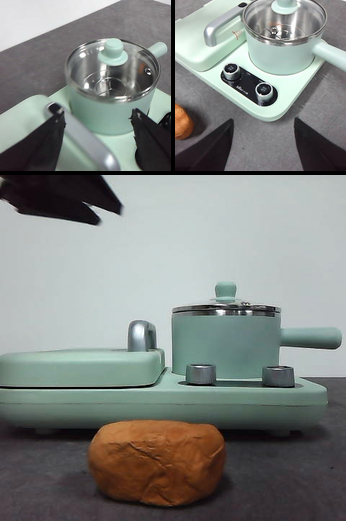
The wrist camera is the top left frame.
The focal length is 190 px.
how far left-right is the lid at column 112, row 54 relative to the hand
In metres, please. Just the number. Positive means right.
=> 0.020
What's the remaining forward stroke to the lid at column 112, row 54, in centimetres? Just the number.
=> 18.4
